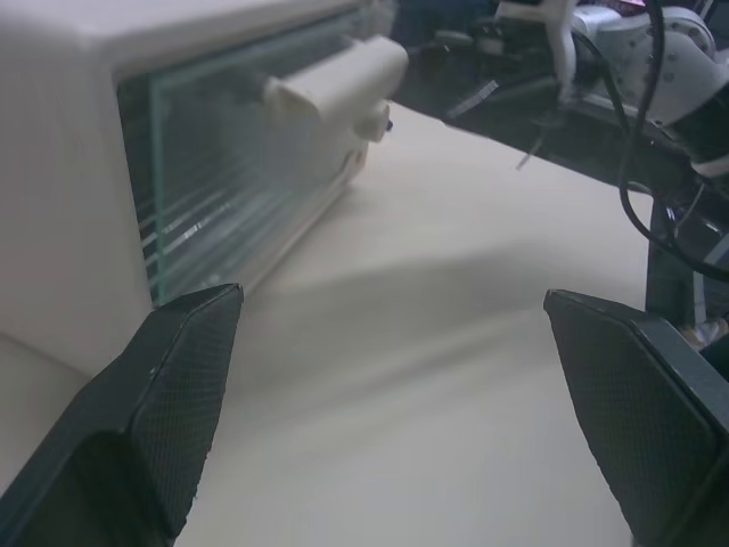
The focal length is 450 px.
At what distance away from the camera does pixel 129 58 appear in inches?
5.30

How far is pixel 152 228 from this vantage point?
18.1 cm

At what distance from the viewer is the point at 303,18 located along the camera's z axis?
20.2 centimetres

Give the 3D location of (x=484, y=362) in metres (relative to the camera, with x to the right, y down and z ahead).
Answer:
(0.075, 0.055, 0.281)

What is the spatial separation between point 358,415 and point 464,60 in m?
0.215

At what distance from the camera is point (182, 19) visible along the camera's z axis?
0.477 feet

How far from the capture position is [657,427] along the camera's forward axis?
0.211ft

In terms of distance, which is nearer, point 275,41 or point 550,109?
point 275,41

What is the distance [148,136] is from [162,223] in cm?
4.0

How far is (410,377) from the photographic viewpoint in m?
0.267

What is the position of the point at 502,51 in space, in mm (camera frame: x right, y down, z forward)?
(80, -130, 259)

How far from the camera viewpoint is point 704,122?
0.927 feet

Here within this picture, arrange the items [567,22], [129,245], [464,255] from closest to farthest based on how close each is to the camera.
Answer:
[129,245]
[567,22]
[464,255]

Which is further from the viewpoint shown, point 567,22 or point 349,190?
point 349,190

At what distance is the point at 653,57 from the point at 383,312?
0.226 metres

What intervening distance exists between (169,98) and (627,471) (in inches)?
6.84

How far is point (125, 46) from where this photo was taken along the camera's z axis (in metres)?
0.132

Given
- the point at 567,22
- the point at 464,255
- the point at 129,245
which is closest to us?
the point at 129,245

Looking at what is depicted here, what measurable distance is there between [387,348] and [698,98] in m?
0.249

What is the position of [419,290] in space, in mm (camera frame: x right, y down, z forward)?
(40, 11, 326)

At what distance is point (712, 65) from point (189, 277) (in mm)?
330

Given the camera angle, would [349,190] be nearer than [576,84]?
No

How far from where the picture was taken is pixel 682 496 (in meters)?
0.060
